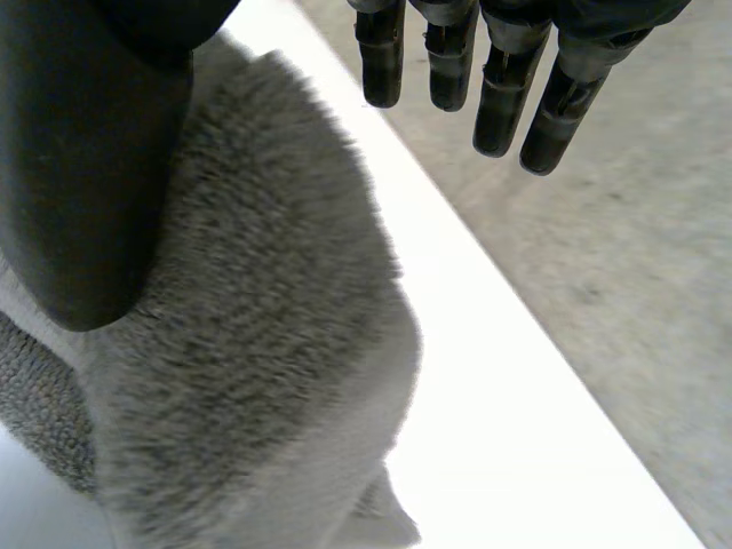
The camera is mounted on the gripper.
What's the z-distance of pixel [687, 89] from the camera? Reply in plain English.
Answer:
About 49.5 cm from the camera.
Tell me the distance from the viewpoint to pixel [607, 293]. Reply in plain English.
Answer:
Roughly 54.3 cm from the viewpoint.
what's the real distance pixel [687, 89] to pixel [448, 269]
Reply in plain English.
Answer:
About 33.5 cm apart.
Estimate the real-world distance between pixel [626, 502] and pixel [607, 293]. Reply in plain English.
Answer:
Estimated: 23.4 cm.
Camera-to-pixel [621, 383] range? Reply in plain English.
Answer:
Its depth is about 53.4 cm.
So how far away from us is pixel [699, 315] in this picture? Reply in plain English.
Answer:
49.0 cm from the camera.
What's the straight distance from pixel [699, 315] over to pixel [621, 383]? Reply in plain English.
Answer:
roughly 11.4 cm
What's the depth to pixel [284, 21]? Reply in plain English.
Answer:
73.5 cm.
